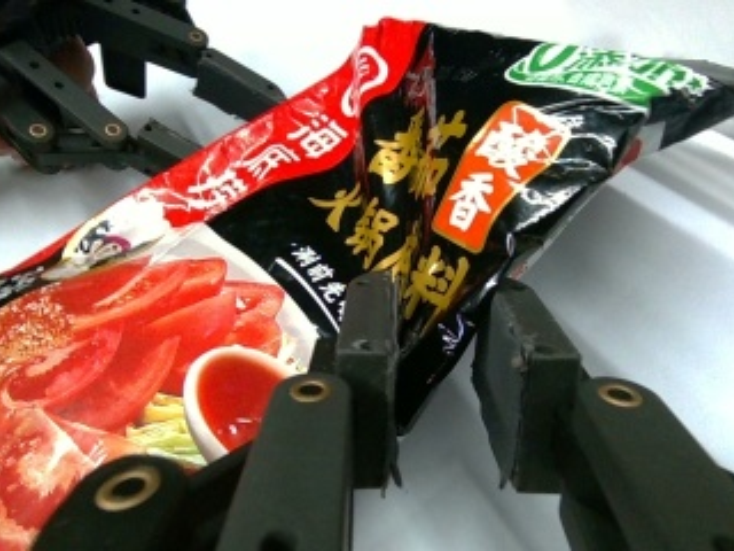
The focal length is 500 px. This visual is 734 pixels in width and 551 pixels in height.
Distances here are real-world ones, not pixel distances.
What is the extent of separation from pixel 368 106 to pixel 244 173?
47 millimetres

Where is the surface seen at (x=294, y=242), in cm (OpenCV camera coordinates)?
(-1.9, -0.9, 13.5)

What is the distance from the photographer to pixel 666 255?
134 millimetres

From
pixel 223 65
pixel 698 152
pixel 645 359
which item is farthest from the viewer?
pixel 223 65

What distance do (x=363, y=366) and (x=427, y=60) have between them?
0.10 metres

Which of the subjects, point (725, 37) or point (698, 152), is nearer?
point (725, 37)

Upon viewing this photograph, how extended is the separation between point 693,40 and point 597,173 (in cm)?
8.7

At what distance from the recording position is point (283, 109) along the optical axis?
0.18m

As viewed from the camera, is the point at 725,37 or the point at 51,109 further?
the point at 51,109

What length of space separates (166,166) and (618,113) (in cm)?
15.9

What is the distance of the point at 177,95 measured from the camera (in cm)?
29.3

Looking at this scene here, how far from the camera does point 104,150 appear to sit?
0.606 ft

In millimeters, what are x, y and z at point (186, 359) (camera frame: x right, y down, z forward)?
(-39, 18, 109)

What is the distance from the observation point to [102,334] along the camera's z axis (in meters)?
0.12

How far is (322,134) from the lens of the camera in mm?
170

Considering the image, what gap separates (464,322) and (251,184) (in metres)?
0.10

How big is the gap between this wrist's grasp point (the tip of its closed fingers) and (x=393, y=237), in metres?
0.02

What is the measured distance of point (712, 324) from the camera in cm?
11.8

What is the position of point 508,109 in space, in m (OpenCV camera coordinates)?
(0.030, -0.036, 0.105)

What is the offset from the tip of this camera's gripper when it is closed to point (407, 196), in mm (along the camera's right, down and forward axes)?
(-3, -27, 14)

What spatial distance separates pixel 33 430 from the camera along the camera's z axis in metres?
0.10

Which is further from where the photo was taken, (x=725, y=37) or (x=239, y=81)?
(x=239, y=81)

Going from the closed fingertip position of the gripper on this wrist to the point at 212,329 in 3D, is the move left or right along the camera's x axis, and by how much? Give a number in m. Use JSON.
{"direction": "left", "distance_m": 0.048}

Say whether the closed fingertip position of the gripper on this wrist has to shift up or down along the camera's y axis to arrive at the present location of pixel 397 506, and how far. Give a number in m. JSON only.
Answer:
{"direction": "down", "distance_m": 0.048}

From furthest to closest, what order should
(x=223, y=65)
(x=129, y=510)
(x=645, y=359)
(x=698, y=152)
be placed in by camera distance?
(x=223, y=65) > (x=698, y=152) > (x=645, y=359) > (x=129, y=510)

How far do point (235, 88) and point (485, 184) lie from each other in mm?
155

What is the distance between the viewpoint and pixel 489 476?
0.12 m
